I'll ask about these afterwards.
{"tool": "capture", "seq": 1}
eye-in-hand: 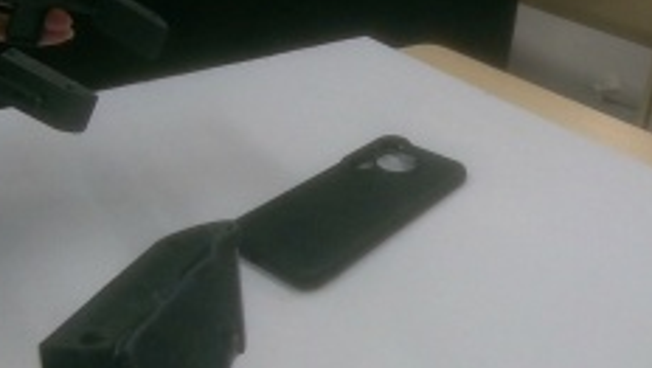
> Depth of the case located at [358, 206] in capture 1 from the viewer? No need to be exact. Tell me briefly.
About 39 centimeters from the camera.
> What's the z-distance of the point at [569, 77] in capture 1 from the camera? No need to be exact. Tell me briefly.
234 centimeters.
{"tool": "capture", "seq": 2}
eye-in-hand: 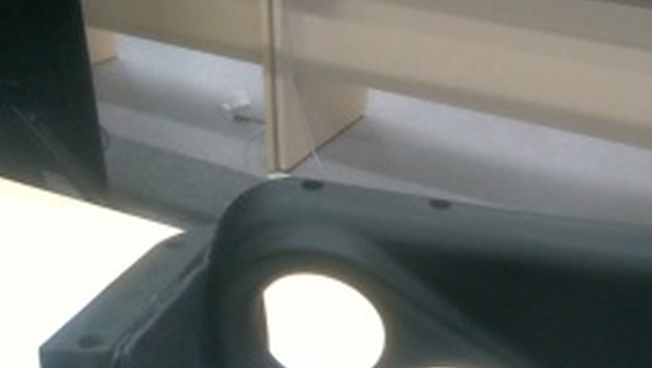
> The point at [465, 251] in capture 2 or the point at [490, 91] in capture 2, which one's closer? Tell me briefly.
Should be the point at [465, 251] in capture 2.
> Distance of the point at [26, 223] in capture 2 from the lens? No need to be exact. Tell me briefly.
Maybe 50 centimeters.
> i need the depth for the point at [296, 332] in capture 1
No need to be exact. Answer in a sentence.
It's roughly 31 centimeters from the lens.
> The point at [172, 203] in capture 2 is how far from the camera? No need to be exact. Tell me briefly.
174 centimeters.
